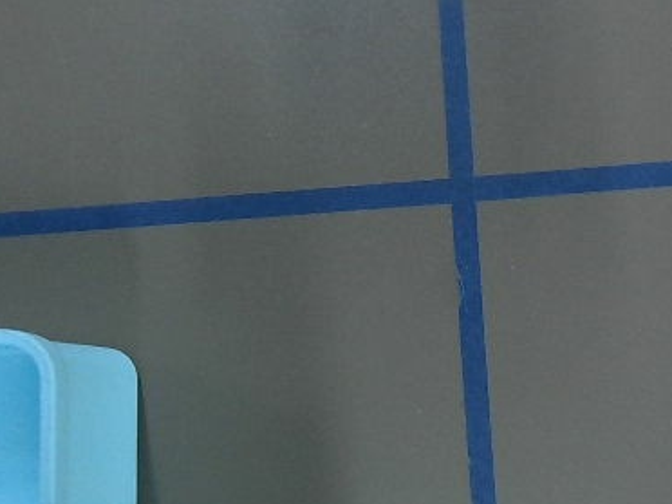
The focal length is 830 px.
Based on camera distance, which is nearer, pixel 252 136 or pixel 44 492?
pixel 44 492

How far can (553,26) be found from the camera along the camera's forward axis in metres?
0.350

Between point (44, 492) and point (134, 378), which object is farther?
point (134, 378)

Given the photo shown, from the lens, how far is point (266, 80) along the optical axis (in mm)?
358

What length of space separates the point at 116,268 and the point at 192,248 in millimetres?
33

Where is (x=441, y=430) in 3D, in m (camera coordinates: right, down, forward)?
(0.044, 0.074, 0.339)

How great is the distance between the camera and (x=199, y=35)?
14.27 inches

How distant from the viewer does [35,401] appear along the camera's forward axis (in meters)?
0.353

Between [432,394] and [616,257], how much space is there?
9.4 cm

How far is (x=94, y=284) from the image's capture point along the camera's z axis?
1.171ft

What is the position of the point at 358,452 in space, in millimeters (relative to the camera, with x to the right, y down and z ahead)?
(9, 83, 341)

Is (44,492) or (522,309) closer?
(44,492)

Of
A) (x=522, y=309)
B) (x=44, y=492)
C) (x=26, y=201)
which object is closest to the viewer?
(x=44, y=492)

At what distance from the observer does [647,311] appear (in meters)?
0.336

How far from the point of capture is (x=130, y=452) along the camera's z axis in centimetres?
33.5

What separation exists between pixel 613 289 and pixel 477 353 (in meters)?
0.061

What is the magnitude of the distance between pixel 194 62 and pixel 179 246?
7.8 cm

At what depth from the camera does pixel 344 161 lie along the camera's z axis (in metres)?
0.352

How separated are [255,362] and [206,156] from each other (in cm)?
8.9

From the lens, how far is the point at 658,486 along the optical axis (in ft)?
1.080

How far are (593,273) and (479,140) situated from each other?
73mm

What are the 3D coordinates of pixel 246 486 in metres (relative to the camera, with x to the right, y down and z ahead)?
(-0.037, 0.098, 0.344)

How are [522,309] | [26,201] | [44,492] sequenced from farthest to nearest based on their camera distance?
[26,201] > [522,309] > [44,492]
